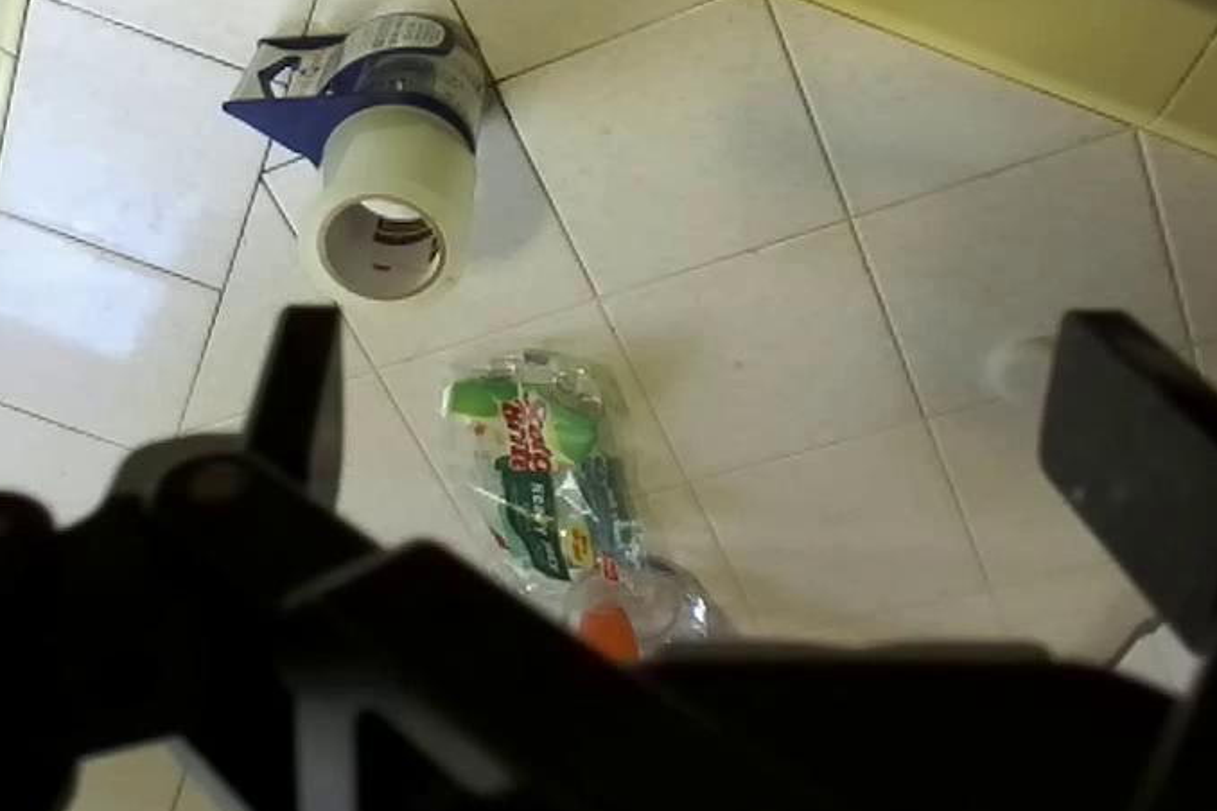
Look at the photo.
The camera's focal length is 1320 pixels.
The breadth of the Scotch-Brite package is about 0.069 meters.
By my estimate, the Scotch-Brite package is 0.571 meters from the camera.
